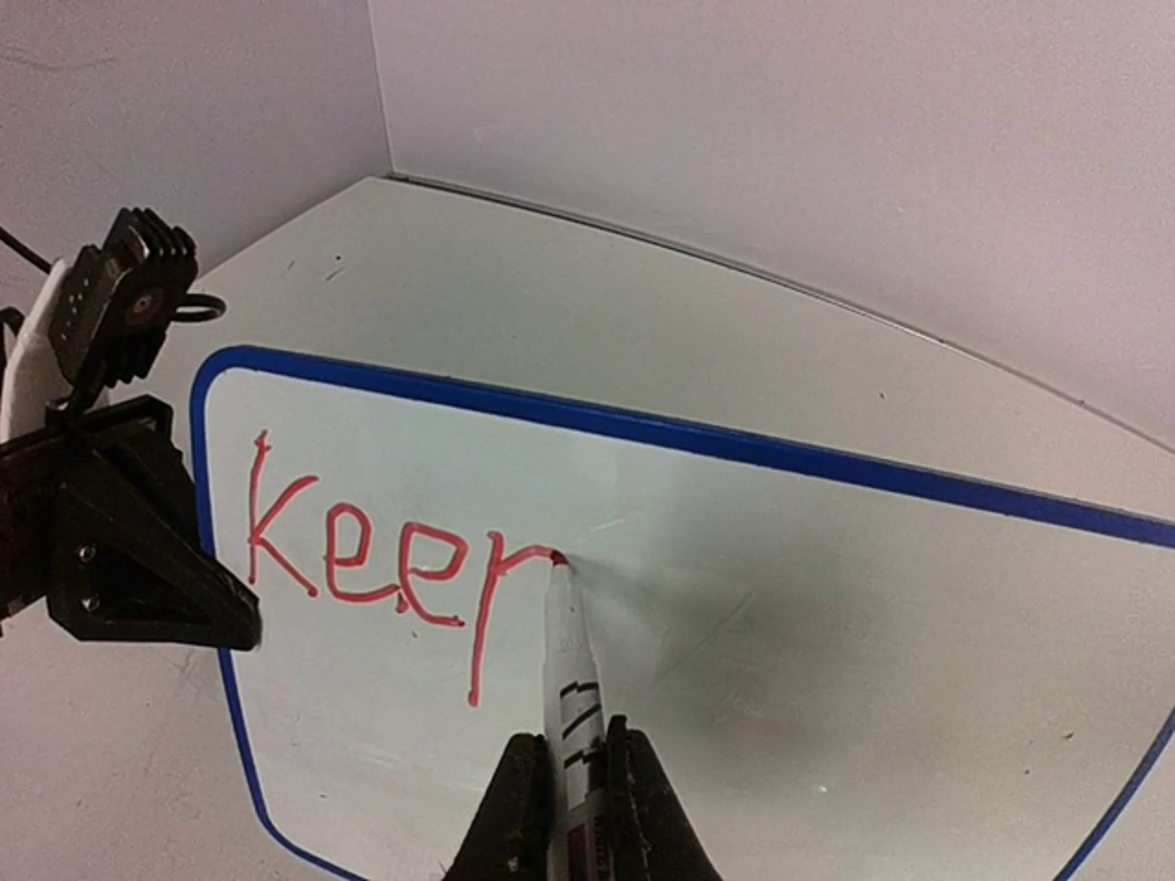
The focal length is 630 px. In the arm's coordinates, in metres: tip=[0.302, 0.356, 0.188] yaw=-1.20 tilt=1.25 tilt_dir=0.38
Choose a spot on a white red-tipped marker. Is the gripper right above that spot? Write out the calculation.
White red-tipped marker: pixel (573, 680)
Where the gripper would land: (589, 759)
Error right in the picture ~ -0.003 m
Error up in the picture ~ 0.015 m
Picture right, in the arm's axes = (cos(yaw), sin(yaw)) = (cos(-1.20), sin(-1.20)) = (0.362, -0.932)
Picture up, in the arm's axes = (-sin(yaw), cos(yaw)) = (0.932, 0.362)
Move = error right * picture right + error up * picture up = -0.003 * (0.362, -0.932) + 0.015 * (0.932, 0.362) = (0.013, 0.008) m
New position = tip + move = (0.302, 0.356) + (0.013, 0.008) = (0.315, 0.364) m
Length of the move = sqrt(0.013**2 + 0.008**2) = 0.015 m
Lined up (within 0.02 m)? 0.015 < 0.02, so yes
